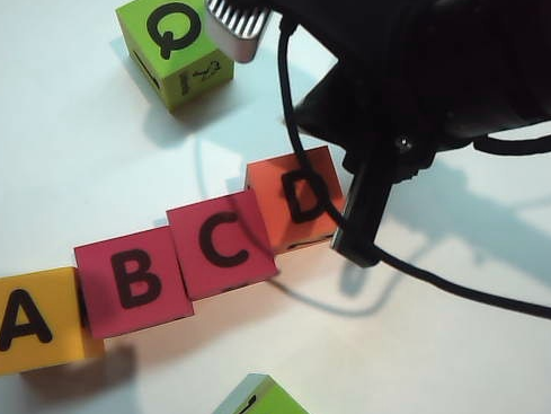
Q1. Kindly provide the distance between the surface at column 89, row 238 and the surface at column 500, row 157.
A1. 291 millimeters

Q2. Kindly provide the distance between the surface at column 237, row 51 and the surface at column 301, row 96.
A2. 171 millimeters

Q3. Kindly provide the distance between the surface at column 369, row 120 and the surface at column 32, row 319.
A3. 197 millimeters

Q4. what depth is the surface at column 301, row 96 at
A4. 367 millimeters

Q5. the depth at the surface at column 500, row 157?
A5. 371 millimeters

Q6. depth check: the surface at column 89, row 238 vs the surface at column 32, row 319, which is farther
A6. The surface at column 89, row 238

